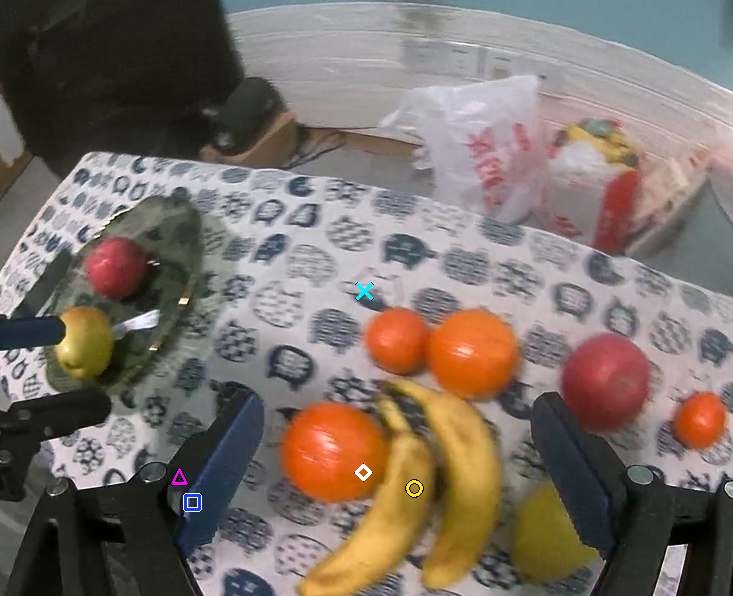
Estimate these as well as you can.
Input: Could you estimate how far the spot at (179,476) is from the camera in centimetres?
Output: approx. 7.1 centimetres
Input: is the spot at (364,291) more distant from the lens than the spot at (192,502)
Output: yes
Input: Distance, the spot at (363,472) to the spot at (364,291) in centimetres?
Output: approx. 15.2 centimetres
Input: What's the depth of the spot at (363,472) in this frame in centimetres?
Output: approx. 20.8 centimetres
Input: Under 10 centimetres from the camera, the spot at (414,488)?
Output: no
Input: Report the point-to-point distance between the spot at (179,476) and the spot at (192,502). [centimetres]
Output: approx. 0.7 centimetres
